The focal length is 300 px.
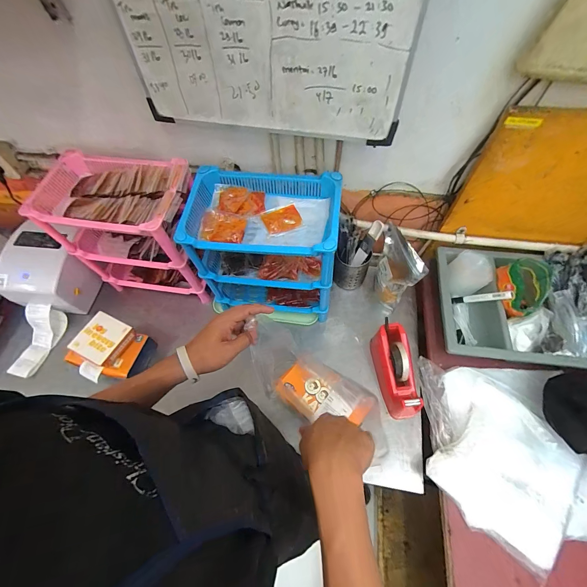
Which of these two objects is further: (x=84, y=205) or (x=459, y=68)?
(x=84, y=205)

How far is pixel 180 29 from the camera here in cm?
47.5

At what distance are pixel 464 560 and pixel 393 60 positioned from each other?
2.836ft

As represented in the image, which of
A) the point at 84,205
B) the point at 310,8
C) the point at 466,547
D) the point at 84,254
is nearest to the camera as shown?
the point at 310,8

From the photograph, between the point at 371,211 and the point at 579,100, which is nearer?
the point at 579,100

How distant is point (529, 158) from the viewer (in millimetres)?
559

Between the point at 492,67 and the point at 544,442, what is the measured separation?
0.712m

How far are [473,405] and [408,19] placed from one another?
70.7 centimetres

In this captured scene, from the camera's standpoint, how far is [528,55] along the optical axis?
0.431m

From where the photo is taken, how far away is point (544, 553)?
1.693 ft

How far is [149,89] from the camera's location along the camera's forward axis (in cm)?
57.8

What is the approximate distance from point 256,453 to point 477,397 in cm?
50.0

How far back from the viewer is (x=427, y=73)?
483mm

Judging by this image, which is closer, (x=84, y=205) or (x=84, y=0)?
(x=84, y=0)

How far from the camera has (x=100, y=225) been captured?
59.9 centimetres

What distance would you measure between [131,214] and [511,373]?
912 millimetres

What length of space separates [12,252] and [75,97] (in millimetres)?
432

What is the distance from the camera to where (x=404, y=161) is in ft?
2.117

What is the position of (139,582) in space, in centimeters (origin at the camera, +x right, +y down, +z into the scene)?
(-8.1, 15.2, 15.5)

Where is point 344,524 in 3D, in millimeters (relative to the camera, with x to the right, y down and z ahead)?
(49, 225, 289)

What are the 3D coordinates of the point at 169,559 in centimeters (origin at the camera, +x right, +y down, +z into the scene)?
(-7.2, 15.6, 17.3)

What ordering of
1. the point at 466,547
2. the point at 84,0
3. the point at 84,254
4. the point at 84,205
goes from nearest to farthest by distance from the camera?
the point at 84,0 → the point at 466,547 → the point at 84,205 → the point at 84,254

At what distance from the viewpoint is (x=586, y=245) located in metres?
0.695
